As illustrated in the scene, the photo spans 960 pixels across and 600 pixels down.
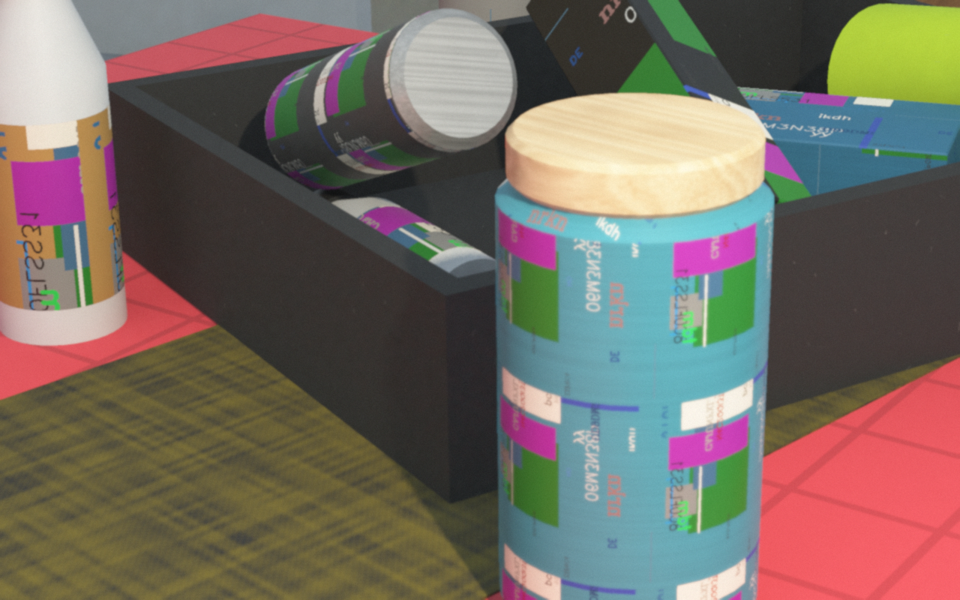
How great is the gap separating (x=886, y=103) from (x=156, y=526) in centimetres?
38.2

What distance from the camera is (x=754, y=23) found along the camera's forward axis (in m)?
1.047

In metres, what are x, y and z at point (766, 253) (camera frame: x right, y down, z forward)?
(0.079, -0.013, 0.548)

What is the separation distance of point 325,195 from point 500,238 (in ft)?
0.995

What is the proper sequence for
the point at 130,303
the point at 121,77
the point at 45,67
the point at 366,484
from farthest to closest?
the point at 121,77 > the point at 130,303 > the point at 45,67 > the point at 366,484

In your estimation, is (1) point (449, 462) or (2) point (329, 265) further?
(2) point (329, 265)

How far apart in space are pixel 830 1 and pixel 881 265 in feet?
1.099

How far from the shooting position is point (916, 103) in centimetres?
86.0

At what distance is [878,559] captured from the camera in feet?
2.068

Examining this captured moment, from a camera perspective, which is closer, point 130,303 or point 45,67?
point 45,67

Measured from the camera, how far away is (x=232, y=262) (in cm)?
78.9

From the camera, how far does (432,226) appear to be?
2.604ft

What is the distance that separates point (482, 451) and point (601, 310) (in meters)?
0.148

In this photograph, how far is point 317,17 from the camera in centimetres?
438.4

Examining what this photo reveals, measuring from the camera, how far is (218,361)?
0.780 meters

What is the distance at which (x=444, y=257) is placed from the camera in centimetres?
75.9

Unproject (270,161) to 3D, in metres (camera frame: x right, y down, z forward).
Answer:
(-0.097, -0.064, 0.921)

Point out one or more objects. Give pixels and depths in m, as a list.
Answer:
- jar (631, 349): 0.534 m
